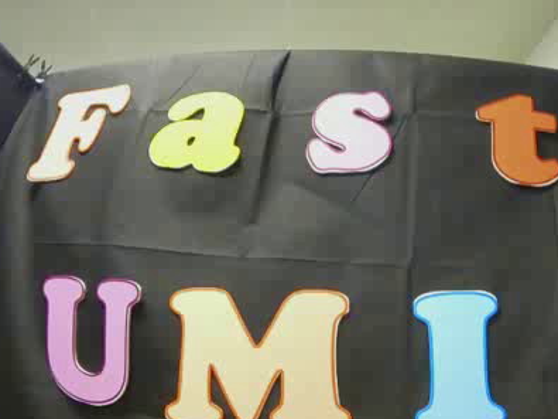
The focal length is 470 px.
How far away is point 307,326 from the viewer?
80.3 cm

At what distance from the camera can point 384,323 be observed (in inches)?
30.33

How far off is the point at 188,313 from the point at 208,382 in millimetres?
155

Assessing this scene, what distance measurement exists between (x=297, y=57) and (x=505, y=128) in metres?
0.565

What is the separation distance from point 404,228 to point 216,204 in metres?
0.395

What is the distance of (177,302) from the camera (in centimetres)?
89.2

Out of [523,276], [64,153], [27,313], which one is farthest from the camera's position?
[64,153]

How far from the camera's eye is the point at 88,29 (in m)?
2.686

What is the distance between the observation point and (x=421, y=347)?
73.1 centimetres

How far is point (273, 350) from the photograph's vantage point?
797 millimetres

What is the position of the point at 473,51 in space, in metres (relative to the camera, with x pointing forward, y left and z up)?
(2.532, -1.086, 1.145)

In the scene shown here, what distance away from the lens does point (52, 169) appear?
1.178 meters

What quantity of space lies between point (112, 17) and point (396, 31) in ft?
5.736

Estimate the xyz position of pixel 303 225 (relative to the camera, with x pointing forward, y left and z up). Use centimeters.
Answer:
(91.4, -4.8, -3.4)

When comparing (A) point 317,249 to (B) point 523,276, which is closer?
(B) point 523,276

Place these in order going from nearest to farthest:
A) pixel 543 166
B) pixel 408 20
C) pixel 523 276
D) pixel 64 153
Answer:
pixel 523 276 → pixel 543 166 → pixel 64 153 → pixel 408 20

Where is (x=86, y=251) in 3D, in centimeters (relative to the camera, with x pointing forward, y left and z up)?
(101.2, 45.1, -8.2)

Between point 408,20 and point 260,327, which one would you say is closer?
point 260,327

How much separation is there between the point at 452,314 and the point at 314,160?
18.18 inches

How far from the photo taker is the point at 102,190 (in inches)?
42.79

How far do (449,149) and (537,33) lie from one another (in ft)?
6.443

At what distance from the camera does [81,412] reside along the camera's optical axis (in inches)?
32.92
